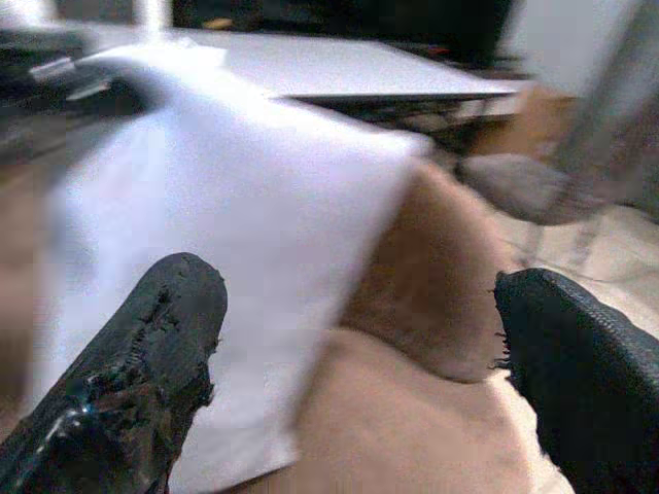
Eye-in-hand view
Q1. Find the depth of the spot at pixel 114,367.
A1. 6.1 cm, roughly.

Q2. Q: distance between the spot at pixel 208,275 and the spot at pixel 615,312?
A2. They're about 8.1 cm apart.

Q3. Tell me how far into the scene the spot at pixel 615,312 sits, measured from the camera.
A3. About 7.4 cm from the camera.

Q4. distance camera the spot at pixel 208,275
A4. Looks like 9.7 cm.

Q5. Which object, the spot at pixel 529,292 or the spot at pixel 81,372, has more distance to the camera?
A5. The spot at pixel 529,292.

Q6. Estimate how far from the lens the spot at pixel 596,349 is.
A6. The depth is 7.0 cm.

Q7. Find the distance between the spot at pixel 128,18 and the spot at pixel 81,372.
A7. The distance is about 146.3 cm.

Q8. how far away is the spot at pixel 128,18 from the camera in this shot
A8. That's 123.2 cm.

